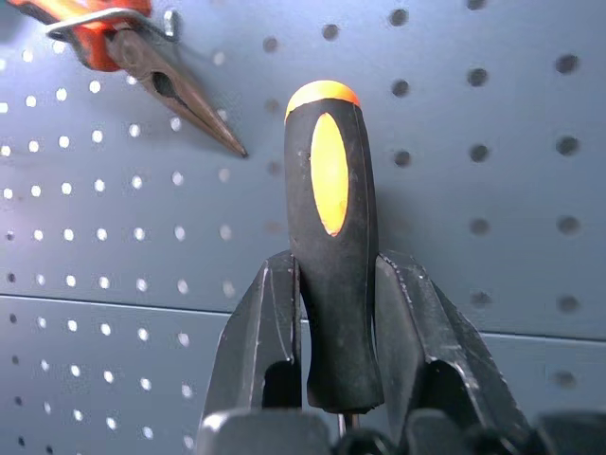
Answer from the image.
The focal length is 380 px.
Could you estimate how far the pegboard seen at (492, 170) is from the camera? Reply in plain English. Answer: Somewhere near 4.7in.
